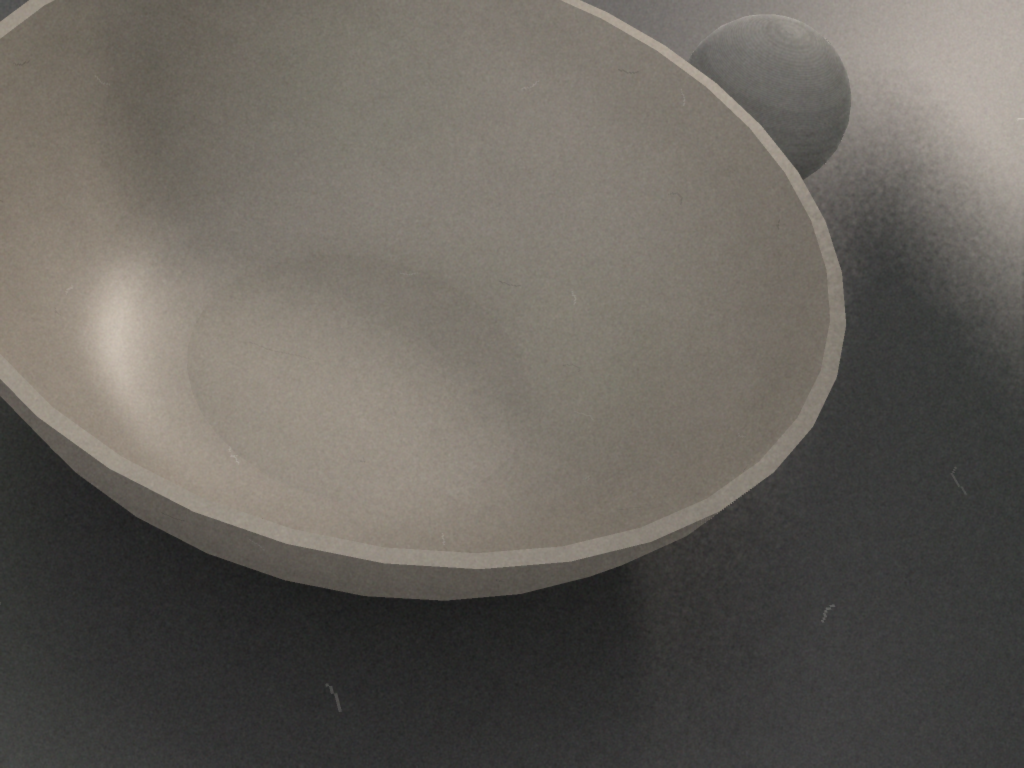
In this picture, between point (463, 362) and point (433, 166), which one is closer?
point (463, 362)

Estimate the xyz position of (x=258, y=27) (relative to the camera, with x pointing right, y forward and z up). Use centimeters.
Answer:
(-5.2, 38.0, 7.3)

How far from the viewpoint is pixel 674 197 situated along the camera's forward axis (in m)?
0.377

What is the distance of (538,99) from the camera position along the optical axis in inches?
15.35

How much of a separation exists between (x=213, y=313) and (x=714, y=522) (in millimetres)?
106

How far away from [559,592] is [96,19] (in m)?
0.142

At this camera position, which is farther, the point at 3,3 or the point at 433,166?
the point at 3,3

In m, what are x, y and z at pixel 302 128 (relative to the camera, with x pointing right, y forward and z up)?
(-0.044, 0.386, 0.054)

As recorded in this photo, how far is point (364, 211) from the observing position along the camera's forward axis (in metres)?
0.388

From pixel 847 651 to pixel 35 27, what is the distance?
190 millimetres

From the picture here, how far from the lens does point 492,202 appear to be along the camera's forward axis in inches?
15.36

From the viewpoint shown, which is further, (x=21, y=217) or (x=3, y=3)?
(x=3, y=3)

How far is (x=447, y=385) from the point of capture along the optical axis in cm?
36.0

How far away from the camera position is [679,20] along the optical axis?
1.565ft

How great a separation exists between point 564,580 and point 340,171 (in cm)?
13.1

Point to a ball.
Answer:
(782, 83)

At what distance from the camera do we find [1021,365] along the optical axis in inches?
16.12

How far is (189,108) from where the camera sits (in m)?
0.374
